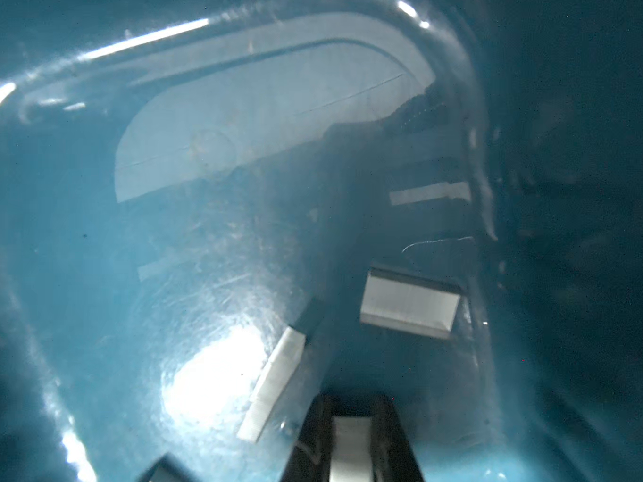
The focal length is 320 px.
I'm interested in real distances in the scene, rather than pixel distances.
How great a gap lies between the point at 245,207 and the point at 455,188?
5.5cm

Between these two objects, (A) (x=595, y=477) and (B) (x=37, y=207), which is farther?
(B) (x=37, y=207)

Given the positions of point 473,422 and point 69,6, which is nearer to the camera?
point 69,6

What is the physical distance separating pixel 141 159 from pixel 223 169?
2.0cm

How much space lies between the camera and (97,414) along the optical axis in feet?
0.344

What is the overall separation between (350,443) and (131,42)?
0.109 metres

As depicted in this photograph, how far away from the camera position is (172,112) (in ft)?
0.264

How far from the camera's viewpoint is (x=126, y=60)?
0.079 metres

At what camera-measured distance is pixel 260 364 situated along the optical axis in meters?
0.095

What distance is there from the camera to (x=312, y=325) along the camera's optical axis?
0.091 metres

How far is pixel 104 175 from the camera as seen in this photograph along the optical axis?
86 mm

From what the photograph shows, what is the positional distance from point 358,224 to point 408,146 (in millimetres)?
23

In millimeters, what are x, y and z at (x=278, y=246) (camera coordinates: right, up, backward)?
(-11, -1, -87)

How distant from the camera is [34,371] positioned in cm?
10.2

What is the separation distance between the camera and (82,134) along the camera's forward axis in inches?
3.32

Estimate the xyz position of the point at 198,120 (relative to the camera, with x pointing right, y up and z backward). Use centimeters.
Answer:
(-3.0, 2.8, -8.1)

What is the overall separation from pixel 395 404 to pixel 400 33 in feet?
0.307

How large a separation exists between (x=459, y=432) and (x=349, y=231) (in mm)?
66

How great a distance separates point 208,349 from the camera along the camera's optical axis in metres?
0.095

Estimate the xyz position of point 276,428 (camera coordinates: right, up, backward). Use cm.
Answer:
(-1.3, -5.3, -9.9)
